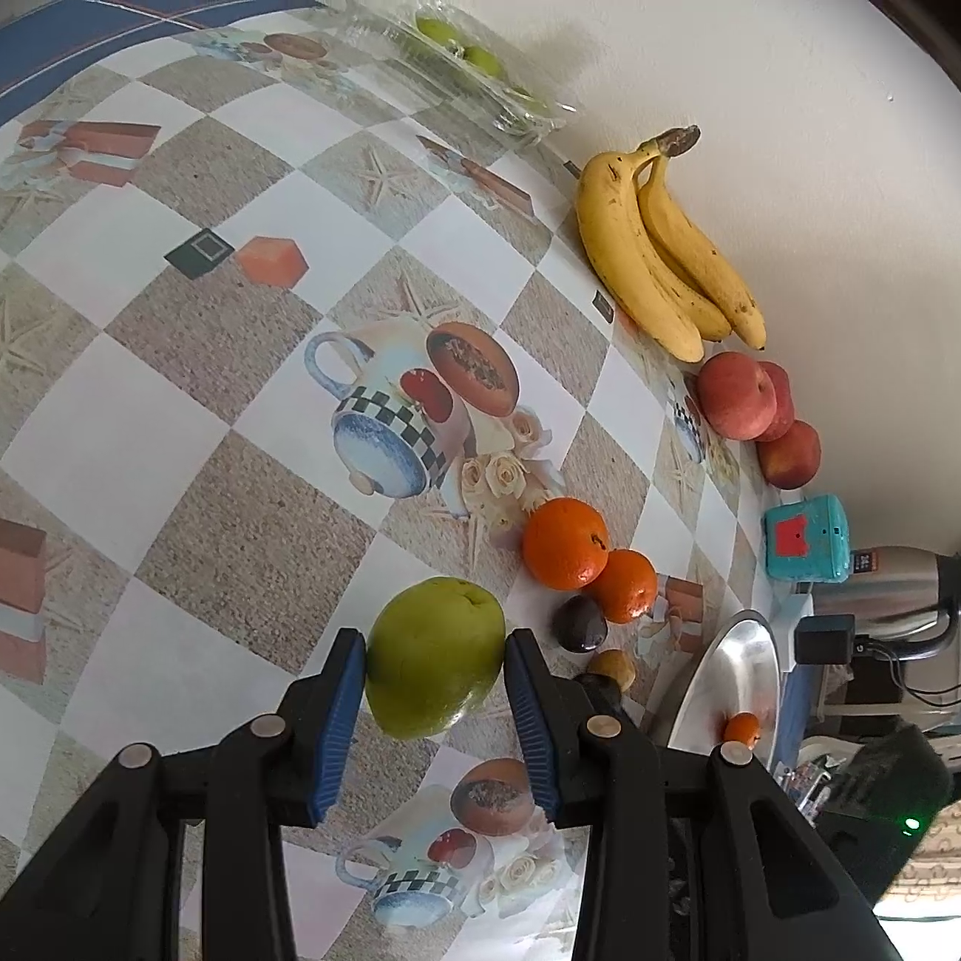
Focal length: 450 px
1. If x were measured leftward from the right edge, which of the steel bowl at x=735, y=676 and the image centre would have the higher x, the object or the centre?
the centre
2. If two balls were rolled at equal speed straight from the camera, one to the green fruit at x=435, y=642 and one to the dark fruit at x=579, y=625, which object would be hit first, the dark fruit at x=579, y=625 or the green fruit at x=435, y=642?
the green fruit
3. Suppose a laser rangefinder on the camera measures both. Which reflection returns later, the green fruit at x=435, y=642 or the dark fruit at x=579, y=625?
the dark fruit
